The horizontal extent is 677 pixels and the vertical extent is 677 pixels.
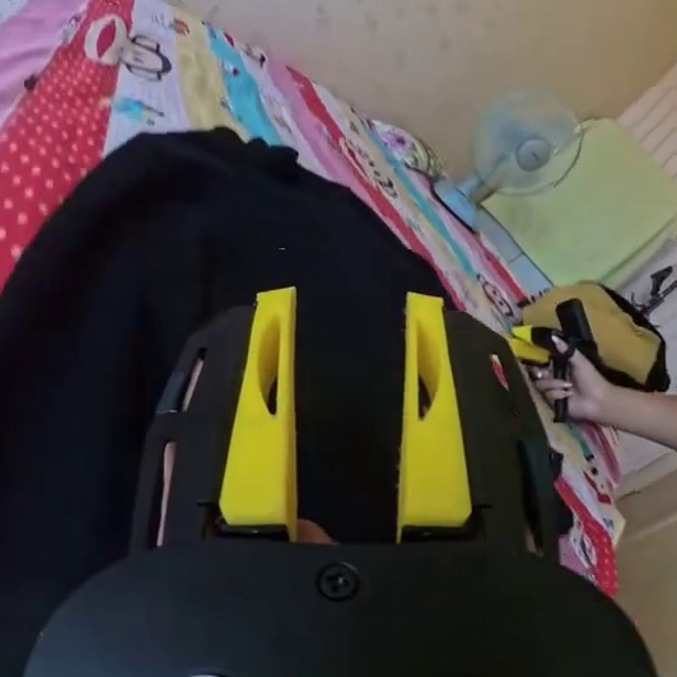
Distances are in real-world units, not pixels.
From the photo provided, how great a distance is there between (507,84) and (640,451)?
8.615 ft

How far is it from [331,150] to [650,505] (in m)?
2.611

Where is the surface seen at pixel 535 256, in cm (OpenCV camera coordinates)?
(129.8, -52.3, 211.4)

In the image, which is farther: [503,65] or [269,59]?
[503,65]

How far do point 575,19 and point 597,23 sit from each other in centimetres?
21.8

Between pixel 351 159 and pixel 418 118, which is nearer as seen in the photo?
pixel 351 159

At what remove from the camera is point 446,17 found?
102.1 centimetres

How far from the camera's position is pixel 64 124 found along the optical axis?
0.279 meters

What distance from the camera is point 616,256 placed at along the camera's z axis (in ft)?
5.910

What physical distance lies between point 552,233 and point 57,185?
8.205ft

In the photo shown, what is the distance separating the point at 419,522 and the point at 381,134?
5.060 feet

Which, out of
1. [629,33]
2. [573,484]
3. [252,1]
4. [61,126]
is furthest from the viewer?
[629,33]

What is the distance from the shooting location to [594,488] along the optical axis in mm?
650

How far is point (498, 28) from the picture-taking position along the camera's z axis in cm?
110.8

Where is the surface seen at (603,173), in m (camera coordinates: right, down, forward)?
(1.778, -1.066, 1.835)

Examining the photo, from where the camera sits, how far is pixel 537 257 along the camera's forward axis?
210.5 centimetres

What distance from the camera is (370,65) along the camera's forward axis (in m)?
1.150

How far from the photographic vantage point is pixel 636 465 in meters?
2.041

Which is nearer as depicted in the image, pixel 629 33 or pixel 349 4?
pixel 349 4

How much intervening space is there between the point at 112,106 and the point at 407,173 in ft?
3.637

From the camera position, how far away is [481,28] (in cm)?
110.0

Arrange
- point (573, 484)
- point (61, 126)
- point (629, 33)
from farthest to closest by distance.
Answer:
1. point (629, 33)
2. point (573, 484)
3. point (61, 126)

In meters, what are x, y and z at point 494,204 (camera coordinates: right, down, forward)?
(1.083, -0.917, 2.235)
